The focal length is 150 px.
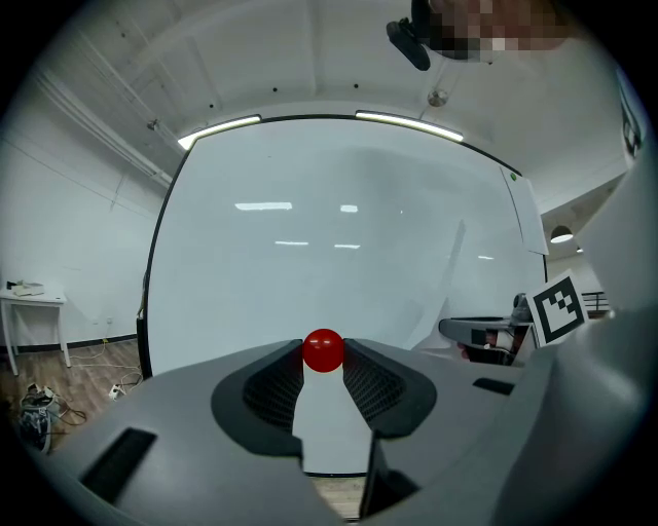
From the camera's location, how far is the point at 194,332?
24.5cm

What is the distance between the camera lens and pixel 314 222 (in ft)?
0.90

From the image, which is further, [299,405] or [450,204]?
[450,204]

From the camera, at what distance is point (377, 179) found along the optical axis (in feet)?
0.93

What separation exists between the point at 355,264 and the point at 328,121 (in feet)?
1.21

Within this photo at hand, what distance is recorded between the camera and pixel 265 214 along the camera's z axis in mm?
278

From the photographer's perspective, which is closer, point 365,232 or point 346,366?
point 346,366

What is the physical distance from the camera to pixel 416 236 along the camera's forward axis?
0.872 feet

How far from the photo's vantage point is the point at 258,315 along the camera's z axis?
0.25 m

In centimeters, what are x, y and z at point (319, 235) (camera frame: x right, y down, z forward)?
(-1.6, -4.6, 26.9)

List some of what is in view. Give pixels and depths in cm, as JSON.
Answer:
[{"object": "red magnet", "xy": [322, 351], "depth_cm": 9.8}]

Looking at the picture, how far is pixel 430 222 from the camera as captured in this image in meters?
0.27

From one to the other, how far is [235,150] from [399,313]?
0.52m

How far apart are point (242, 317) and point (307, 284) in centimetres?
13.7

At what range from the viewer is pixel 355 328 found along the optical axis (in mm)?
243

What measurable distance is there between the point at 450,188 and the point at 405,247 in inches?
7.92

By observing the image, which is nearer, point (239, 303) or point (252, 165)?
point (239, 303)

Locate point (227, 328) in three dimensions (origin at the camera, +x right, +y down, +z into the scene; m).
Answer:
(-0.187, 0.124, 0.247)
